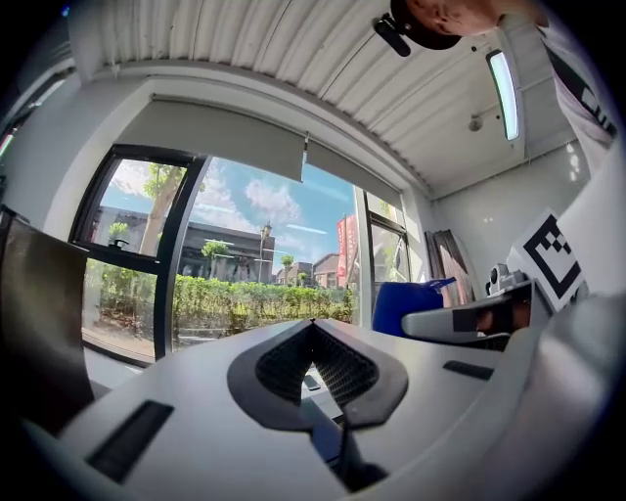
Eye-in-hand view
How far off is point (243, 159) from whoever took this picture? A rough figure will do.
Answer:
1010mm
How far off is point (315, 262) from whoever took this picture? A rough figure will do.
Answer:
1398mm
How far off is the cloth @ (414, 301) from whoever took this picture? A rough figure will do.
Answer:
132mm
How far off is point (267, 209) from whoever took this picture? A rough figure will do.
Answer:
1254mm
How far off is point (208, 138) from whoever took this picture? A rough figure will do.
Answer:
892mm
